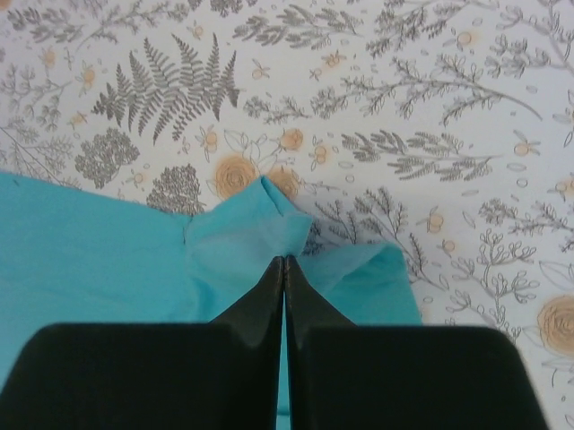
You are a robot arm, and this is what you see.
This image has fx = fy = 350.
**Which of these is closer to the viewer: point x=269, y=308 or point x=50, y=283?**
point x=269, y=308

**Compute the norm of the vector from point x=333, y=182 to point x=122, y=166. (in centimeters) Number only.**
20.1

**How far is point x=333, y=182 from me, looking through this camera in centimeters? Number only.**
27.5

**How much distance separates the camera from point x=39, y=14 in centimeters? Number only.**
36.8

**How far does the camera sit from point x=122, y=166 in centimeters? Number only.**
33.1

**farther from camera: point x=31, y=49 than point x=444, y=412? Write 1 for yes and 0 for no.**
1

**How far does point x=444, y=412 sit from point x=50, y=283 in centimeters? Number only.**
40.6

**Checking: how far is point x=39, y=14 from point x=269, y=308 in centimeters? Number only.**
44.8

